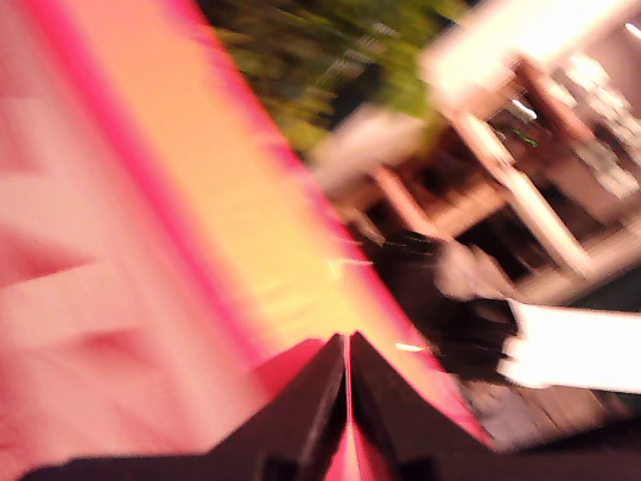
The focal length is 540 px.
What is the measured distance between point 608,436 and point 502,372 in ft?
0.537

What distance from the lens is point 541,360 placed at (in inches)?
17.98

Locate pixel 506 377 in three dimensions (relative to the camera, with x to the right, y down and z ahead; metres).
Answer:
(0.161, 0.119, 0.464)

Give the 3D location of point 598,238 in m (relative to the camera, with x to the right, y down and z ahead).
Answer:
(1.475, -0.013, 2.824)

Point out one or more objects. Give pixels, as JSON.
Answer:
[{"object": "pink lid", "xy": [120, 238]}]

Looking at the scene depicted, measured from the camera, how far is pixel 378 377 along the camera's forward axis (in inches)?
4.12

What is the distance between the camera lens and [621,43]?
2.567m

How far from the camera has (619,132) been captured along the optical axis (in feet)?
8.909

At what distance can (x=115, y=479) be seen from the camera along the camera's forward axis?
5.6 centimetres

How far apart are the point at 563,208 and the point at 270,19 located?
255.9 centimetres

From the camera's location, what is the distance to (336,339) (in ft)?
0.411

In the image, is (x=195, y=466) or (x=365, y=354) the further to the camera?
(x=365, y=354)

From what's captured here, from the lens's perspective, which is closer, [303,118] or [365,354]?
[365,354]

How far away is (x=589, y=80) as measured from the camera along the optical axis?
2.642 meters

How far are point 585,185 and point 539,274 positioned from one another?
0.516 m

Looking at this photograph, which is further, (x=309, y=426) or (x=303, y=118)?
(x=303, y=118)

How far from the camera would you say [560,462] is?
5.6cm

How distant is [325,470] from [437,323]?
0.375 meters
